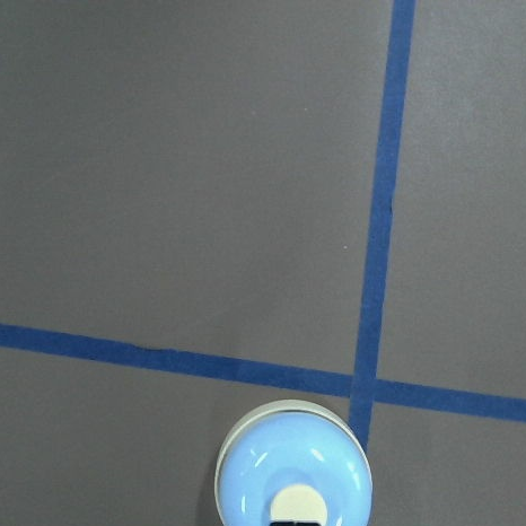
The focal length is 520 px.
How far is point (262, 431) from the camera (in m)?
0.199
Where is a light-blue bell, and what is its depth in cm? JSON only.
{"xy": [294, 481], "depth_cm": 18.5}
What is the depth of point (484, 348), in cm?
22.6
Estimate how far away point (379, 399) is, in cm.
22.5
